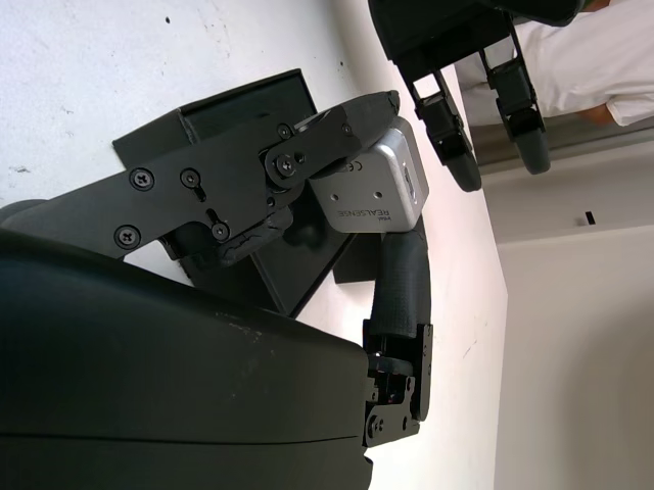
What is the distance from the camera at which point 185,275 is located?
6.18 inches

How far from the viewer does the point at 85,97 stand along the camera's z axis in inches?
5.48
